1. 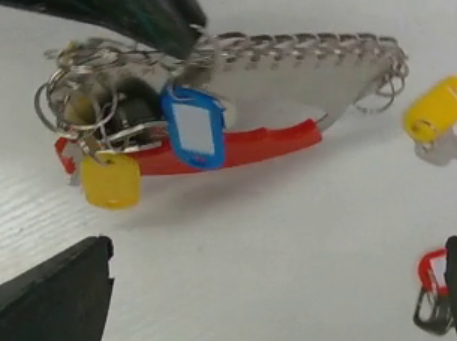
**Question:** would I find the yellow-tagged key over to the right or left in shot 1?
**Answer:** right

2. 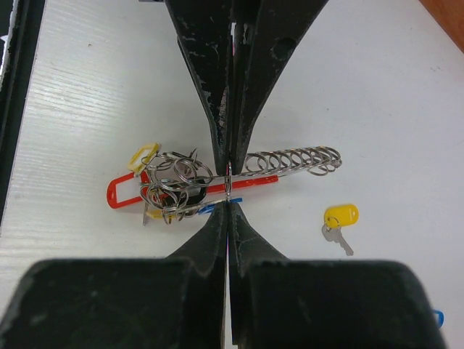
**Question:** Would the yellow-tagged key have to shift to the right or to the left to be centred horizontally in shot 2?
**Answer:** left

